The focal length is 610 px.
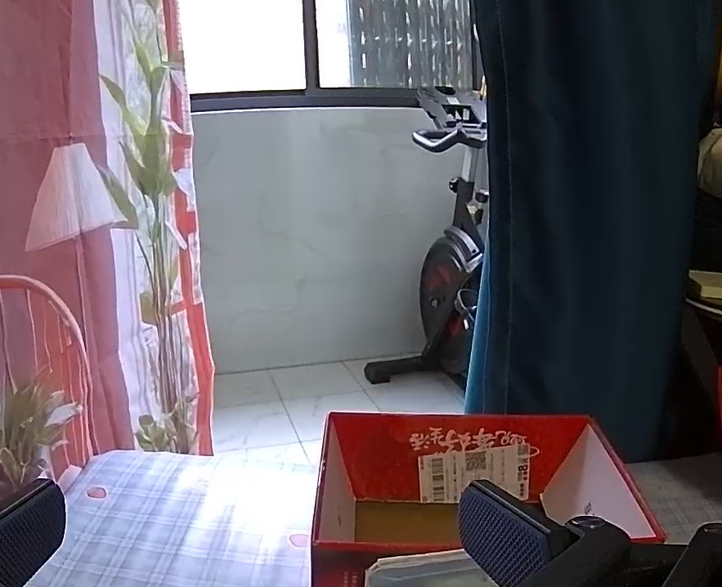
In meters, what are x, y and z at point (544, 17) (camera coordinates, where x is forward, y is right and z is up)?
(0.657, 0.228, 0.329)

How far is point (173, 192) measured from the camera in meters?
1.090

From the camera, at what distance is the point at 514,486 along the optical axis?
0.675 metres

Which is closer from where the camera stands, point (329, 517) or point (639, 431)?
point (329, 517)

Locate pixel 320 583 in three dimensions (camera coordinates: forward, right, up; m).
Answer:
(0.457, -0.027, -0.235)

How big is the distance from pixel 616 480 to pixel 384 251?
6.240ft

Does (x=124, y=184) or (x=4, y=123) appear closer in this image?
(x=4, y=123)

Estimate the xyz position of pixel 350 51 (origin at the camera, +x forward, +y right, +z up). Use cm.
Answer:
(233.0, -1.8, 97.7)

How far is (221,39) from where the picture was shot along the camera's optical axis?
7.065ft

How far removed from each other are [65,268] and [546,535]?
72.9cm

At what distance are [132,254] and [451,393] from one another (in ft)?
4.822

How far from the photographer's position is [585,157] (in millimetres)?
695

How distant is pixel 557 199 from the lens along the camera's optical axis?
718mm

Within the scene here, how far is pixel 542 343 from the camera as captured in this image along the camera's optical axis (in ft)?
2.542

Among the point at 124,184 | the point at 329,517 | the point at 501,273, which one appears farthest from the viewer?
the point at 124,184

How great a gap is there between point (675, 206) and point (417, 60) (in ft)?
6.426

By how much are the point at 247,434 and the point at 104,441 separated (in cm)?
108.0

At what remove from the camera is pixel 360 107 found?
228.1cm

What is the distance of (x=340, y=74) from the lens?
92.14 inches

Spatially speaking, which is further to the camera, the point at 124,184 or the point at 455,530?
the point at 124,184

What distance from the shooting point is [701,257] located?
0.847 metres

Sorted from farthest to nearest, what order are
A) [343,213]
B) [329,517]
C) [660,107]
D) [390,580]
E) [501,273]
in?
[343,213] → [501,273] → [660,107] → [329,517] → [390,580]

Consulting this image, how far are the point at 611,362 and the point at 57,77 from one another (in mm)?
799
